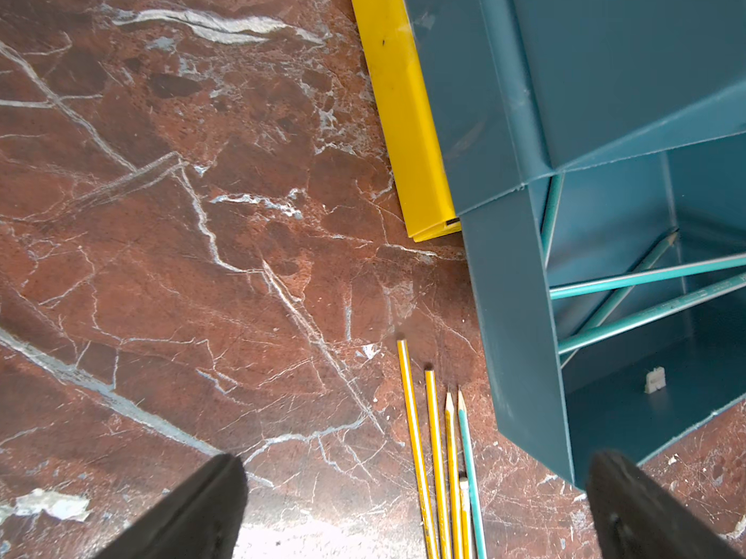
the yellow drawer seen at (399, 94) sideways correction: 1 cm to the left
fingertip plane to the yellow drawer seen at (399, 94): 18 cm
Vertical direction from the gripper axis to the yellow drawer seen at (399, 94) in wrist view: Up
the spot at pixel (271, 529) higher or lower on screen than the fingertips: Lower
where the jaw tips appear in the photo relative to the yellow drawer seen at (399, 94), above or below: Below
